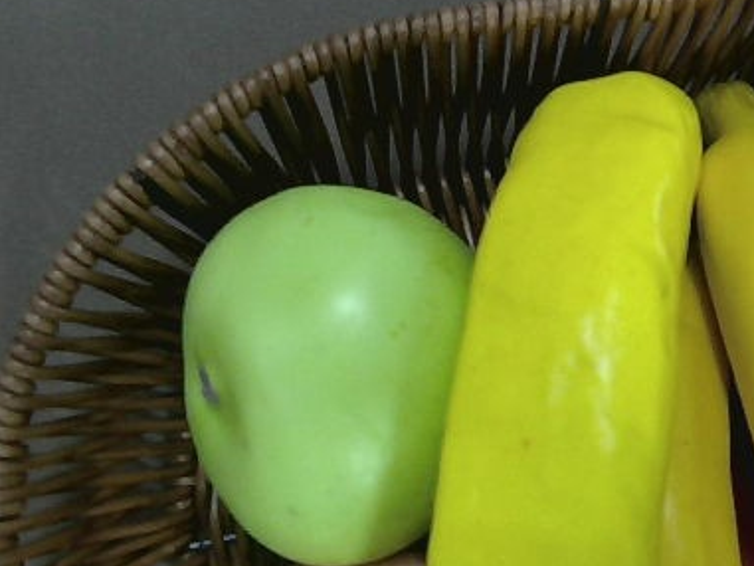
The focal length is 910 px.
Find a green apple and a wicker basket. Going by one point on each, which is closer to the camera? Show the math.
Green apple: pixel (327, 295), depth ~ 16.2 cm
Wicker basket: pixel (113, 563), depth ~ 20.7 cm
Comparison: 16.2 < 20.7
Closer: green apple
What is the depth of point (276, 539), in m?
0.175
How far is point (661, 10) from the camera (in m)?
0.190
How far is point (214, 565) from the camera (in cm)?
22.3
